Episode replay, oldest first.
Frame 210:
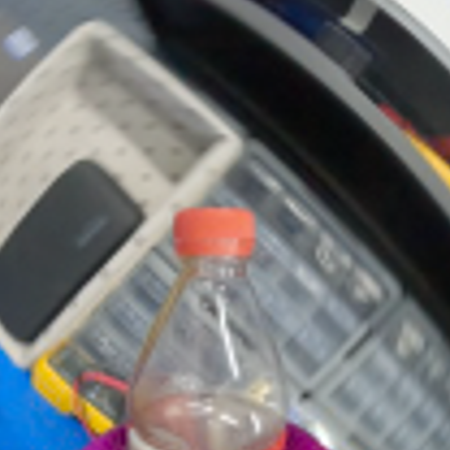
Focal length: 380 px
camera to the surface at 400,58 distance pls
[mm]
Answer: 509
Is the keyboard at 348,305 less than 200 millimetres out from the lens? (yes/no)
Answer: no
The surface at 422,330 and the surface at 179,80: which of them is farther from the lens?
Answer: surface at 179,80
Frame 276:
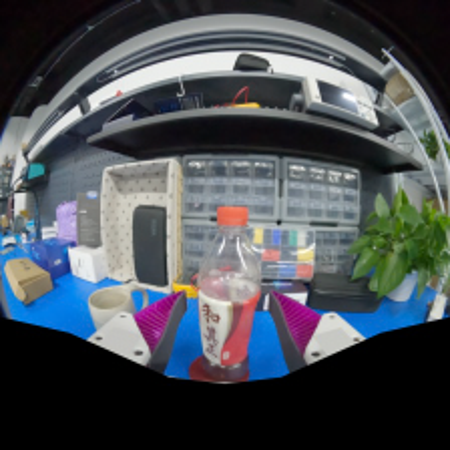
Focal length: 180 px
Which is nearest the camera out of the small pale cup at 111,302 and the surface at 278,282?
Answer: small pale cup at 111,302
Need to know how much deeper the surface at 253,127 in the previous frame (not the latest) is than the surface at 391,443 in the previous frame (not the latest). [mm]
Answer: 190
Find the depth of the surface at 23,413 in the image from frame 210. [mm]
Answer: 310
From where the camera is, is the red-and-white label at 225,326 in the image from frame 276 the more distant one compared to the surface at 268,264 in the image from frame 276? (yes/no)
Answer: no
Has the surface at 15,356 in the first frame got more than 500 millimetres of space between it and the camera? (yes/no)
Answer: no
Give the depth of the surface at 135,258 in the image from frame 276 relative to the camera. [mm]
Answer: 440
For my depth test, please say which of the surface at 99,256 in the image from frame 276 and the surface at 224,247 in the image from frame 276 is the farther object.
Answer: surface at 99,256 in the image from frame 276
